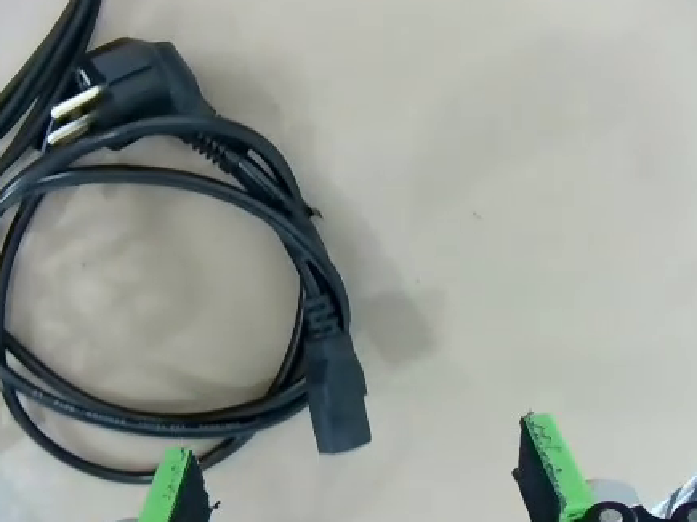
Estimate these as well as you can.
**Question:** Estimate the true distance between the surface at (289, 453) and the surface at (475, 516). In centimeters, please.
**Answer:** 10.6 cm

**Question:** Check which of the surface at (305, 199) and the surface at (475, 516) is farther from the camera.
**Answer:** the surface at (475, 516)

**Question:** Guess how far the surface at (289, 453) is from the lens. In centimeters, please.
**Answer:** 25.4 cm

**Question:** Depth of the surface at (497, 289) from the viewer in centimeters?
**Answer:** 24.7 cm

